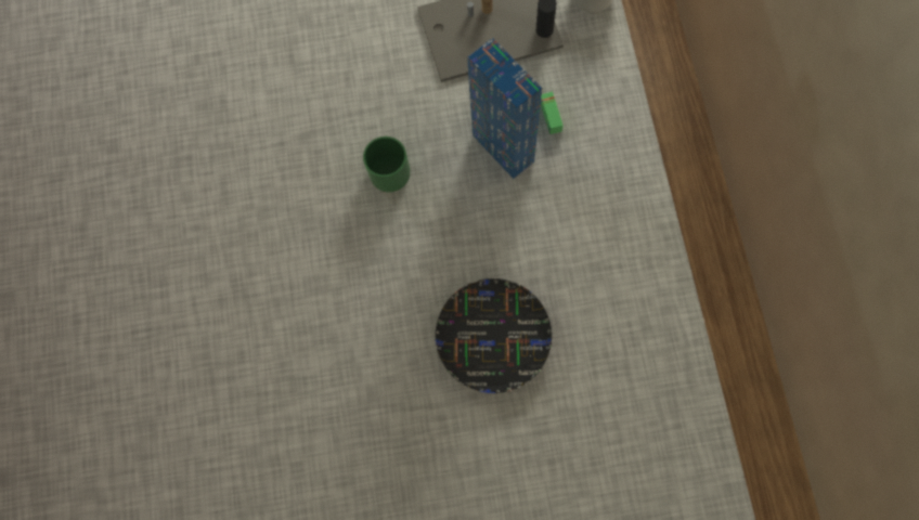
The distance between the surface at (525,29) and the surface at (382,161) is 30.0 centimeters.
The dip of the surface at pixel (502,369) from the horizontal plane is 0°.
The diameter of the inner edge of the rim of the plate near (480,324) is 15.6 centimeters.
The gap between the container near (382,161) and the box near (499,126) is 10.3 centimeters.
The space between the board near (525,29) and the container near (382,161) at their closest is 13.3 centimeters.
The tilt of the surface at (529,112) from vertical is 0°.
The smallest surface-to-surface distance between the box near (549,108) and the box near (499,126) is 4.5 centimeters.
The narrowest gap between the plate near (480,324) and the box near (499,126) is 15.5 centimeters.
